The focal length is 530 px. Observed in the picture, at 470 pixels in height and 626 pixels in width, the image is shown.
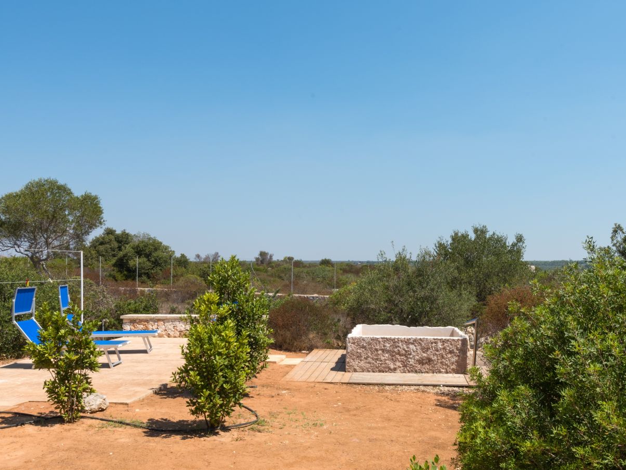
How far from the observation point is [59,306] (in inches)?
443

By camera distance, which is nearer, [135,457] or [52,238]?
[135,457]

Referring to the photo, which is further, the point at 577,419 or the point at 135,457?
the point at 135,457

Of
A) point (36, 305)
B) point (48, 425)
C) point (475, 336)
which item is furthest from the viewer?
point (36, 305)

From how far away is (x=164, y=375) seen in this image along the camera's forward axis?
8.55 metres

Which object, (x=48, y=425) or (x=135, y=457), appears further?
(x=48, y=425)

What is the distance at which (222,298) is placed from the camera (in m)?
7.53

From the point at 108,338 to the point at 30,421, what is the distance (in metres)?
7.07

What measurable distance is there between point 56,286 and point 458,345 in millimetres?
8864

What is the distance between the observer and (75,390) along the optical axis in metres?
5.65

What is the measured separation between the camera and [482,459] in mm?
2611

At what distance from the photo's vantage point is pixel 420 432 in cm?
595

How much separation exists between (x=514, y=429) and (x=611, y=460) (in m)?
0.49

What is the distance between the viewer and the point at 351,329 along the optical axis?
13.0 metres

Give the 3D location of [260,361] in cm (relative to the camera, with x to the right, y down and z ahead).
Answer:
(-77, 184, 766)

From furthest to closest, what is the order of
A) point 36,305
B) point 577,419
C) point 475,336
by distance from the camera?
point 36,305 → point 475,336 → point 577,419

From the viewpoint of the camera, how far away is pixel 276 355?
11.3 metres

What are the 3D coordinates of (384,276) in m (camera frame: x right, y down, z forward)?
(1.72, 1.00, 12.64)

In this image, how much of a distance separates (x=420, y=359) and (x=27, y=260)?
18843mm

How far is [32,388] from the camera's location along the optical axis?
749cm

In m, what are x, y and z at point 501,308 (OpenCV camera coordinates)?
(3.77, 1.47, 10.60)

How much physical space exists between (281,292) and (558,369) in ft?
66.3

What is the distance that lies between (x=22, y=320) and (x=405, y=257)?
8.19 metres
